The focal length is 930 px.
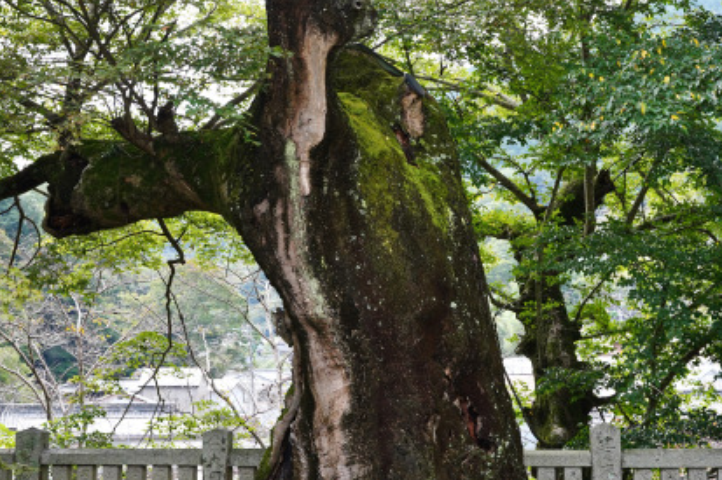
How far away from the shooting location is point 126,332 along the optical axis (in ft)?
64.6

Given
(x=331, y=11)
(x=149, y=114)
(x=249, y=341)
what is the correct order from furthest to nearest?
1. (x=249, y=341)
2. (x=149, y=114)
3. (x=331, y=11)

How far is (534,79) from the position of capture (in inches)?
416

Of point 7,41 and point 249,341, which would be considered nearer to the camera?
point 7,41

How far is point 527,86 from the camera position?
35.3 feet

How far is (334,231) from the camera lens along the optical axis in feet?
23.1

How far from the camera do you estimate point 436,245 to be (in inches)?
283

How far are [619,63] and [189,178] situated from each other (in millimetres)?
4158

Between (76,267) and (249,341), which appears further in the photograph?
(249,341)

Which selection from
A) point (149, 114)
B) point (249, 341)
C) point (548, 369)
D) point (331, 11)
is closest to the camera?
point (331, 11)

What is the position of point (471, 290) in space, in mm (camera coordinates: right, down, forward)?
(870, 400, 7404)

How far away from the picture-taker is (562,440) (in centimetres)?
1170

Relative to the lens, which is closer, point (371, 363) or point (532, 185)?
point (371, 363)

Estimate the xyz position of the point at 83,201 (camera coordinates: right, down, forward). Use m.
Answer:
(-2.72, -0.38, 8.98)

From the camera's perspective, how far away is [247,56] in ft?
22.8

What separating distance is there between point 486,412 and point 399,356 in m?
0.89

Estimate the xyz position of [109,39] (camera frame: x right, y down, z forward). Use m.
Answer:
(-2.26, -1.81, 8.21)

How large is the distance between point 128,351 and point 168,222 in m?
2.26

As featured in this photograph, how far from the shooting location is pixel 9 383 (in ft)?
82.9

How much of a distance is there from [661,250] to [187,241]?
24.2 feet

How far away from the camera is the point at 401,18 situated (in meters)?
9.96

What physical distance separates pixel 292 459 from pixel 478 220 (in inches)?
217

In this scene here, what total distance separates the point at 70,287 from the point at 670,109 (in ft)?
23.1
